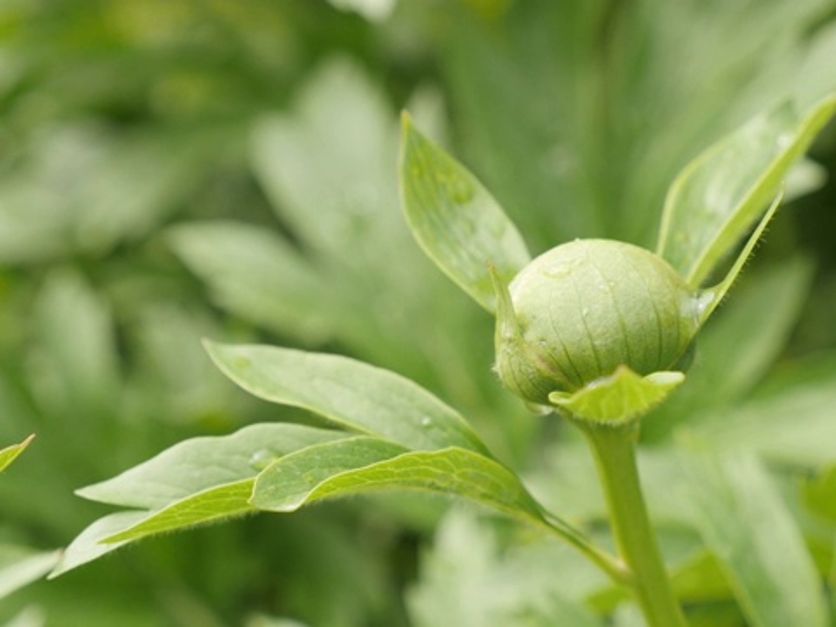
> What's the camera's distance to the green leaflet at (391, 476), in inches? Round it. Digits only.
13
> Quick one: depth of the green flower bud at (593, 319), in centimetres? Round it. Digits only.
32
